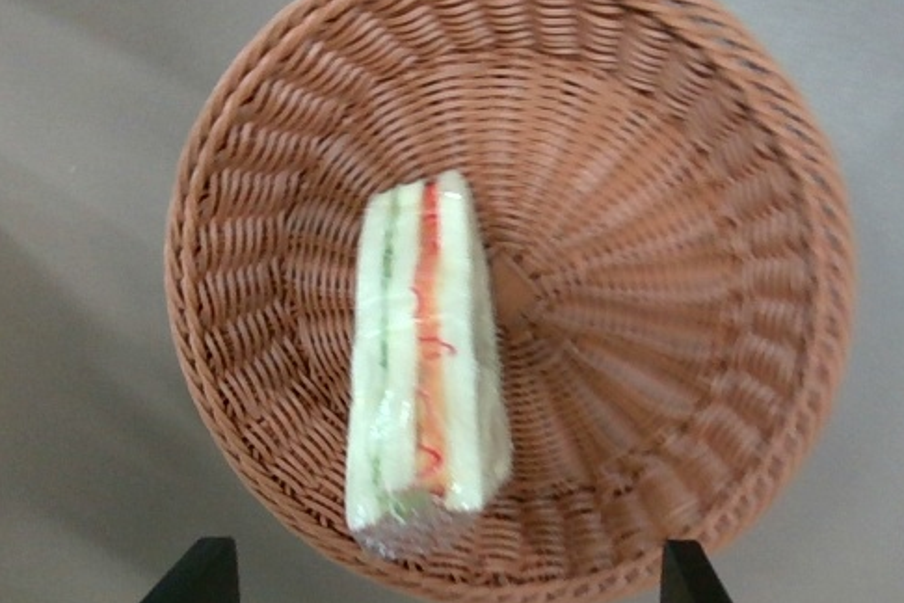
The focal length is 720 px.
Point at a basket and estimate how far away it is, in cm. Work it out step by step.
Position in the image: (728, 216)
Endpoints: (166, 270), (852, 270)
Span in the image = 852 - 166 = 686 px
True span ≈ 29.0 cm
Distance = focal length * true span / span in the image = 720 * 29.0 / 686 = 30.4 cm
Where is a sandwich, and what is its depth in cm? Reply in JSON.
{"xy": [425, 361], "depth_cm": 27.5}
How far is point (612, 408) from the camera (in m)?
0.352
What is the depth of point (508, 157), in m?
0.331
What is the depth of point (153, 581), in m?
0.424
